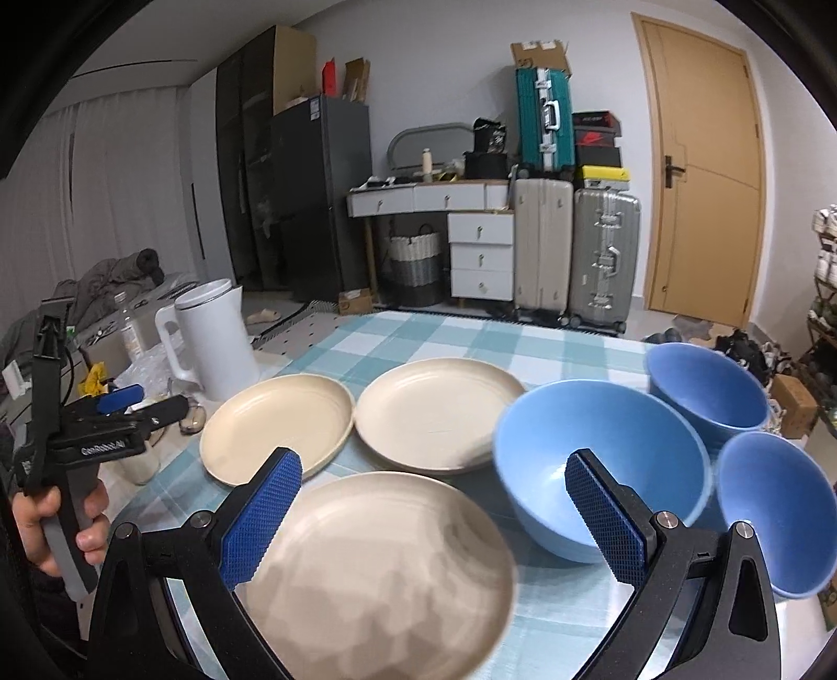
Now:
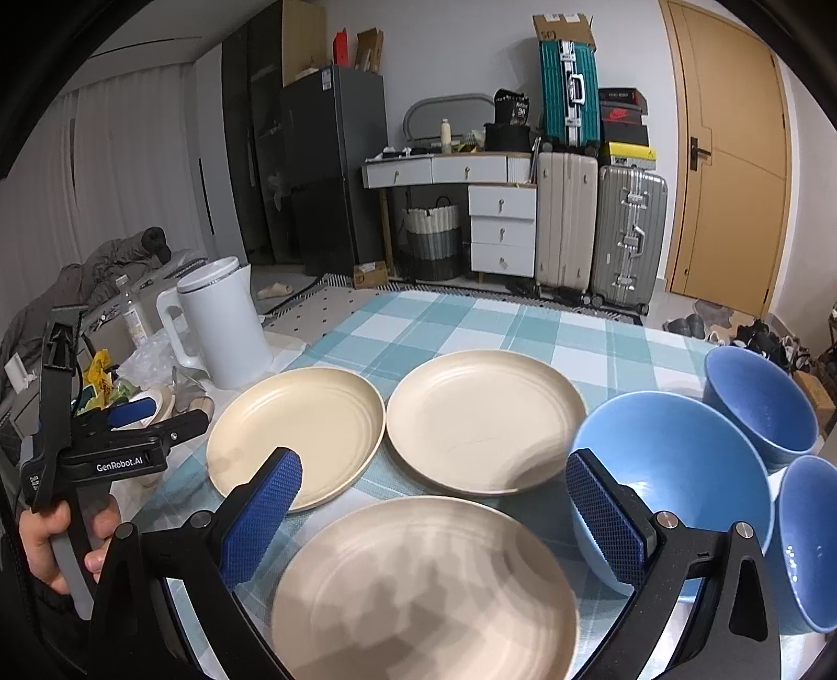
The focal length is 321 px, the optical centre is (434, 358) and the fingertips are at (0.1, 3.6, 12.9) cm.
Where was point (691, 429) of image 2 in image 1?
[625, 412]
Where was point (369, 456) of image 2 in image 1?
[338, 444]
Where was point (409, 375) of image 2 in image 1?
[377, 379]
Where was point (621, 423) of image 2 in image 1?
[548, 408]
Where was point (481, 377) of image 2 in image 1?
[442, 381]
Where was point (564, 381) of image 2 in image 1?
[516, 382]
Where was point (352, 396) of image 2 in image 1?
[328, 398]
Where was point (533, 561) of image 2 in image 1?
[479, 530]
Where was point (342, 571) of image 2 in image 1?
[309, 540]
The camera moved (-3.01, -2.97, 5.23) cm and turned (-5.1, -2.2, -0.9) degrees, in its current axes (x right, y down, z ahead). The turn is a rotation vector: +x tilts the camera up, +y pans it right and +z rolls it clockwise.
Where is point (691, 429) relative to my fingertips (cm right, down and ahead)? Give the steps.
In image 1: (625, 412)
Lens distortion: too large to triangulate
Depth: about 20.6 cm
Right of the camera: about 22.3 cm
Down from the camera: about 6.2 cm
Offset = (right, down, depth) - fingertips = (22.3, 6.2, 20.6) - (0.1, 3.6, 12.9) = (22.2, 2.6, 7.7) cm
Would closing now pinch that exact spot? no
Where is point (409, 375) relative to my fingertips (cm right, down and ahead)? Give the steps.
In image 1: (377, 379)
Lens distortion: small
Without the rotation = (377, 379) rotated by (5.1, 2.2, 0.9) degrees = (390, 350)
Disparity in y = 350 - 375 = -25 px
Pixels from centre = 350 - 358 = -8 px
Depth = (focal length * move down - pixels from centre * move ahead) / disparity = (321 * (-2.97) - (-8) * 5.23) / (-25) = (-953.37 - (-41.84)) / (-25) = -911.53 / (-25) = 36.5 cm
Right of the camera = (x - centre x) * depth / focal length = (409 - 434) * 36.5 / 321 = -2.8 cm
Down from the camera = (y - centre y) * depth / focal length = (375 - 358) * 36.5 / 321 = 1.9 cm
Offset = (right, down, depth) - fingertips = (-2.8, 1.9, 36.5) - (0.1, 3.6, 12.9) = (-2.9, -1.7, 23.6) cm
Would closing now pinch that exact spot? no
